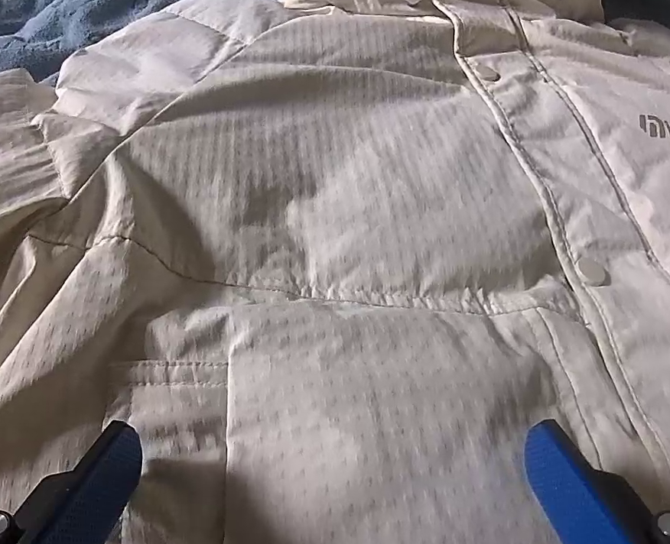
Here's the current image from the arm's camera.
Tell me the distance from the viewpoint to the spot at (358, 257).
174mm
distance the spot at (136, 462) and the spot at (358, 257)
106mm
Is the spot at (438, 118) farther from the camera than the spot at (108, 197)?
yes
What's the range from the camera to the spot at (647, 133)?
232mm
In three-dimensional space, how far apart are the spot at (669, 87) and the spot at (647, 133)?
81mm
